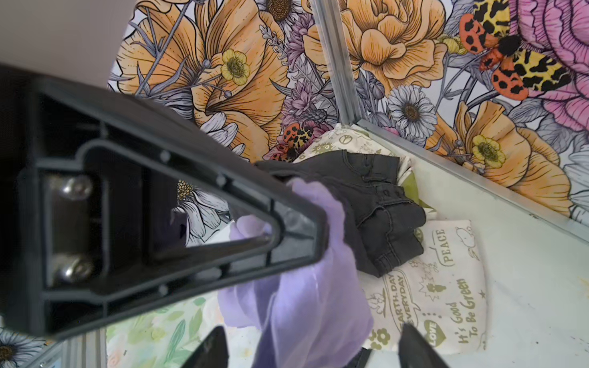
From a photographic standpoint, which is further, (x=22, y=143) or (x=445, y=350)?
(x=445, y=350)

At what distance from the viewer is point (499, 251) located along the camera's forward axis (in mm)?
381

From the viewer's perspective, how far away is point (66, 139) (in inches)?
2.80

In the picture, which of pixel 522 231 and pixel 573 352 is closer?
pixel 573 352

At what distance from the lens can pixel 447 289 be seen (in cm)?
35.2

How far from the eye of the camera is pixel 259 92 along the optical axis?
59.4cm

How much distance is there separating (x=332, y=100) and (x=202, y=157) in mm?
675

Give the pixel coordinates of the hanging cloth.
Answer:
[311,306]

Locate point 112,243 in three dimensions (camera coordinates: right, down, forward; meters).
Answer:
(-0.051, 0.016, 0.081)

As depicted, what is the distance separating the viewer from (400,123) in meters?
0.61

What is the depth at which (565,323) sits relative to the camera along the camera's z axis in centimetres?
30.5

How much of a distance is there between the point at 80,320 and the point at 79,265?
14mm

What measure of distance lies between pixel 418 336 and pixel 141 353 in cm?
58.4

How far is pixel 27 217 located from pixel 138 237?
0.03m

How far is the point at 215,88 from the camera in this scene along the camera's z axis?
544 mm

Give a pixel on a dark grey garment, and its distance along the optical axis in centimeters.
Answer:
(386, 206), 37.5 centimeters

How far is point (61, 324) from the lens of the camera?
0.08m

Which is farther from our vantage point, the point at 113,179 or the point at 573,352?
the point at 573,352

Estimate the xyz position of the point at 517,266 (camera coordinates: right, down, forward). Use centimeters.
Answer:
(32.1, 11.0, 36.1)
